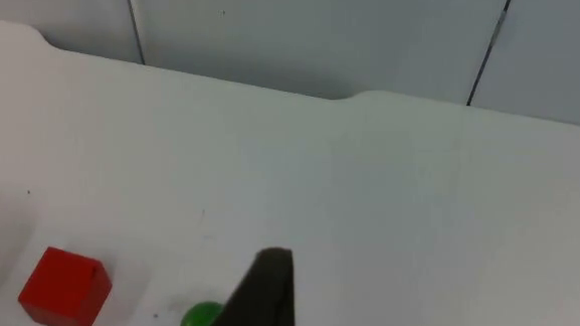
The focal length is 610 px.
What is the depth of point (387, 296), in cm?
56.8
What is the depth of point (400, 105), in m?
0.728
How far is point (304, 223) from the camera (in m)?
0.611
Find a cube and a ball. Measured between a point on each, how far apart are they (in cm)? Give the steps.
Cube: pixel (63, 290), depth ≈ 49.8 cm
Ball: pixel (199, 323), depth ≈ 50.0 cm
Difference across the image ≈ 11.2 cm
Depth difference = 50.0 - 49.8 = 0.2 cm
Total distance = sqrt(difference across the image^2 + depth difference^2) = sqrt(11.2^2 + 0.2^2) = 11.2 cm
